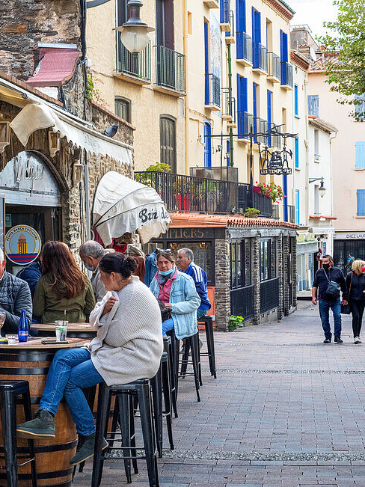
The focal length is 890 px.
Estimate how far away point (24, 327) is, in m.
6.49
